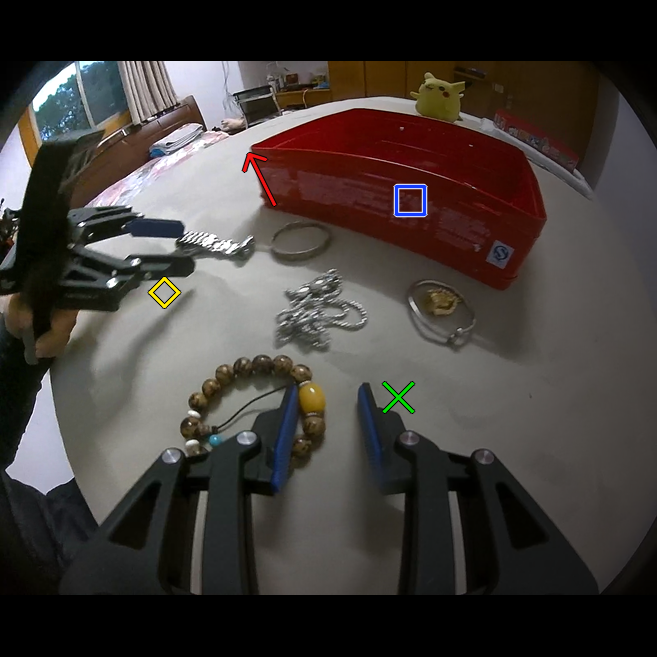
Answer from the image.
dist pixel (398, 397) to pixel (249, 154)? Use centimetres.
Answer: 44.2
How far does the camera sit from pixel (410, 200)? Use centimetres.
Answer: 14.7
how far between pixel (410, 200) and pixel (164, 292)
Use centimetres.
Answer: 20.6
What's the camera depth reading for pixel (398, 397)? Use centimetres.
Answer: 12.5
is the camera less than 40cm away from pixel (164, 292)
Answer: yes
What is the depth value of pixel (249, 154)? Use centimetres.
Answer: 34.3
